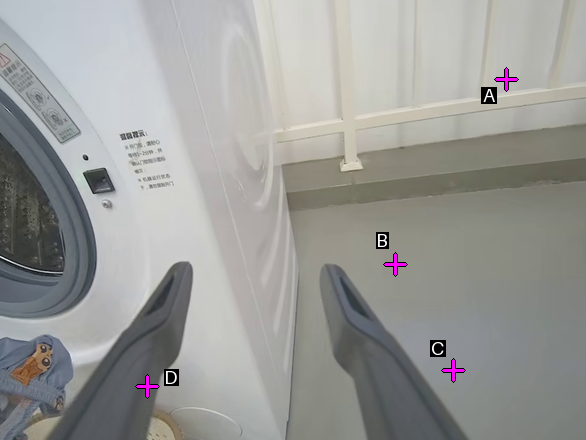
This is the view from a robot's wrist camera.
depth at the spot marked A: 96.3 cm
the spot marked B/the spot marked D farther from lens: The spot marked B
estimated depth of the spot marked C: 56.1 cm
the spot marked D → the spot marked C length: 61.4 cm
